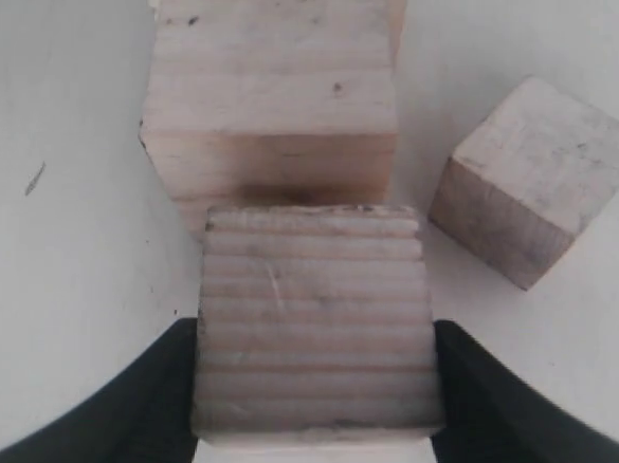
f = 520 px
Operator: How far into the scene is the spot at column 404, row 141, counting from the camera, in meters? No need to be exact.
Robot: around 0.19 meters
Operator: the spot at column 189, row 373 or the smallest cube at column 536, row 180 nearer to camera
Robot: the spot at column 189, row 373
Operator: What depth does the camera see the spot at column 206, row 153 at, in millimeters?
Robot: around 124 millimeters
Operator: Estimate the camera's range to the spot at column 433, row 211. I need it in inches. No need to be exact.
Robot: around 7 inches
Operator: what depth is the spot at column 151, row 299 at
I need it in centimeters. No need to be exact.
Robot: around 17 centimeters
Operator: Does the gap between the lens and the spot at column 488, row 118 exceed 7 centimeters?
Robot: yes
